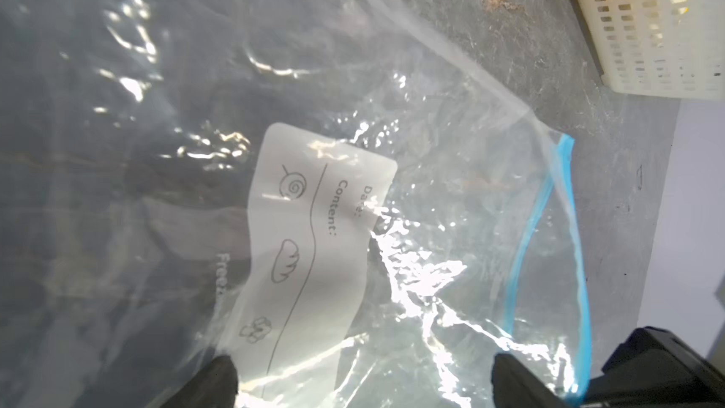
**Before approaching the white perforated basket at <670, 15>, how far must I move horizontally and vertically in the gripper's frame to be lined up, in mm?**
right 217, up 113

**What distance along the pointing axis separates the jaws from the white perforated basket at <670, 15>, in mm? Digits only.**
167

